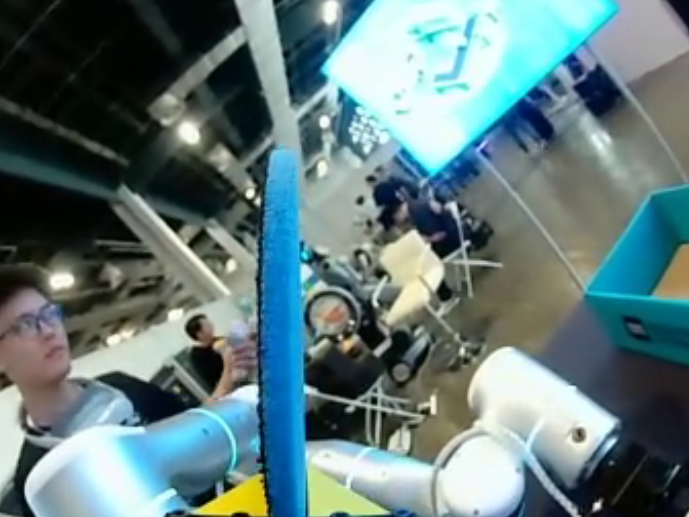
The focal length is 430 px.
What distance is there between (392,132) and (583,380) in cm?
123.1

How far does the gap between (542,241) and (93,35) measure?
16.409 feet

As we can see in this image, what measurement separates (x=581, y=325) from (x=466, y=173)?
5657mm

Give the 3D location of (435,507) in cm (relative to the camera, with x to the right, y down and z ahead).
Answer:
(11.9, 29.6, 45.3)

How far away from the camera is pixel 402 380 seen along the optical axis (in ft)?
11.430

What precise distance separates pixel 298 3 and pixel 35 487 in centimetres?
665.3

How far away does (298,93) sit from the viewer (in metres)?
7.071

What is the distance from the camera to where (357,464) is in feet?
1.843

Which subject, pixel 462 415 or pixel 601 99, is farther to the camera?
pixel 601 99

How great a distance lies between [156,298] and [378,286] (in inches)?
183.43

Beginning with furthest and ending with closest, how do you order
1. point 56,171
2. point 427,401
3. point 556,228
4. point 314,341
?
point 56,171 > point 556,228 > point 314,341 > point 427,401

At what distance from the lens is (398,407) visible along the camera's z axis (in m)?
2.987

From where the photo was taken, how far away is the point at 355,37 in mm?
1551

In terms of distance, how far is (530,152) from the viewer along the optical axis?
598.2 centimetres

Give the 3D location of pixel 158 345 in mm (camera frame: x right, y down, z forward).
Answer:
(-2464, 1132, 5296)

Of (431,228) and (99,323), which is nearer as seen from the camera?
(431,228)

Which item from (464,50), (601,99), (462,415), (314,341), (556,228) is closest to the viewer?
(464,50)

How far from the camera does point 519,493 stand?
0.399 meters

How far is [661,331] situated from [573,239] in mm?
2965

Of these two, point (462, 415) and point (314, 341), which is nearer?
point (462, 415)

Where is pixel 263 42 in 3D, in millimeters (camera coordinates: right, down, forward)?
(-1021, -3017, 5371)

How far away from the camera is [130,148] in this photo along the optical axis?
553.6cm

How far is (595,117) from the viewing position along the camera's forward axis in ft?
16.430
